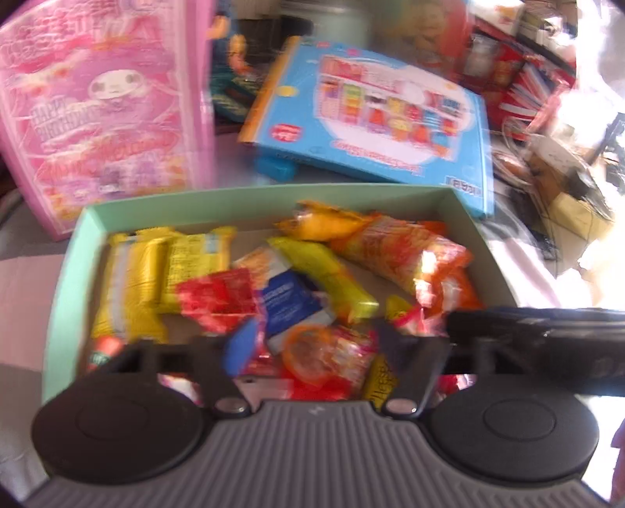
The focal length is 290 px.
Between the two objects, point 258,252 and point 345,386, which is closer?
point 345,386

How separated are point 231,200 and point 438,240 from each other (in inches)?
7.15

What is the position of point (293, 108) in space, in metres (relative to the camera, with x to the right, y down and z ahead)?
(-0.028, -0.178, 0.330)

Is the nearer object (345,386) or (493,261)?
(345,386)

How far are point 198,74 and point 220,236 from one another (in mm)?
143

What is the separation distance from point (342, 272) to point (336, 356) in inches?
2.75

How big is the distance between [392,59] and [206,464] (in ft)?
1.646

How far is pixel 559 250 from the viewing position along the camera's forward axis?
424 millimetres

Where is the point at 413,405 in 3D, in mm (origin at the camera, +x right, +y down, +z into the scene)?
(23, 37, 60)

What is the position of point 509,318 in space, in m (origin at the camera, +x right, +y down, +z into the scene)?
(0.088, 0.031, 0.108)

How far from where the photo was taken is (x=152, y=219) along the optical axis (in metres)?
0.240

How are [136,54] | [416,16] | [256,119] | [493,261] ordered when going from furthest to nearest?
[416,16], [256,119], [493,261], [136,54]

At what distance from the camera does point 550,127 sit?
1.884 feet

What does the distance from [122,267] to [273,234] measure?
5.74 inches

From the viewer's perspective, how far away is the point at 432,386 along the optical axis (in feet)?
0.222

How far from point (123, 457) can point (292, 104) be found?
370mm

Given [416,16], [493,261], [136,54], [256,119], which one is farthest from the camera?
[416,16]

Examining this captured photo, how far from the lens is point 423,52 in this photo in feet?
1.740

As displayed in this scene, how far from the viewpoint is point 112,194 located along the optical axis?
9.35 inches

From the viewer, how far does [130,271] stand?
0.211 meters

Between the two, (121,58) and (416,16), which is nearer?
(121,58)

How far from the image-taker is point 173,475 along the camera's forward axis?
3.6 cm

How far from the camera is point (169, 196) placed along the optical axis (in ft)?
0.745
